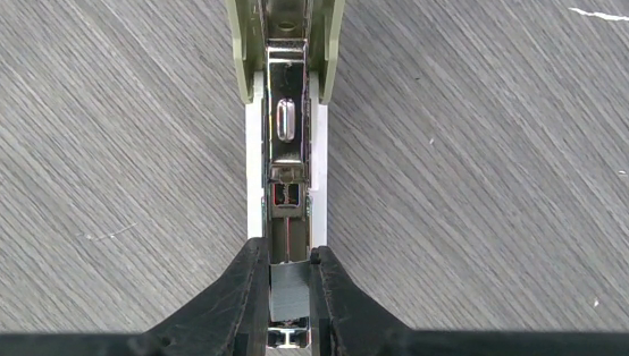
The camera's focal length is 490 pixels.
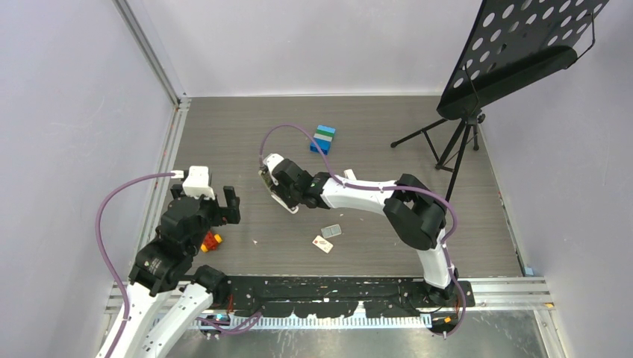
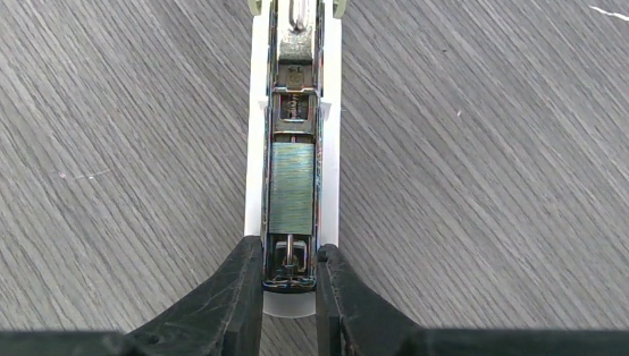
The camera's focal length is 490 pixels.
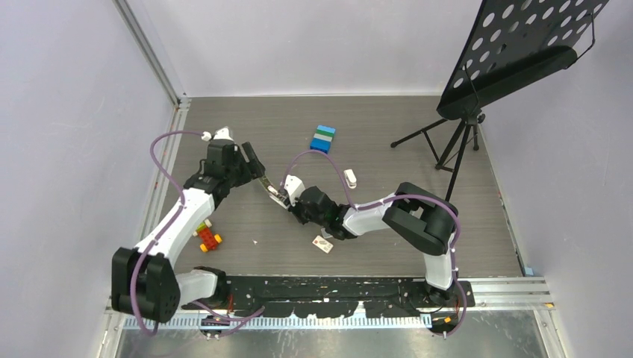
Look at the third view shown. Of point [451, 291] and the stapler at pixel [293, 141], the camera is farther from point [451, 291].
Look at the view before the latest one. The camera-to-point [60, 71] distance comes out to 16.8 cm.
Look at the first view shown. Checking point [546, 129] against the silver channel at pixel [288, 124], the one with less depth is the silver channel at pixel [288, 124].
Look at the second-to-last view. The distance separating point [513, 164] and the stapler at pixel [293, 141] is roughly 8.6 cm.
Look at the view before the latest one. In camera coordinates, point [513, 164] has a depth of 17.9 cm.
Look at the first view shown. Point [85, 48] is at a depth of 18.3 cm.
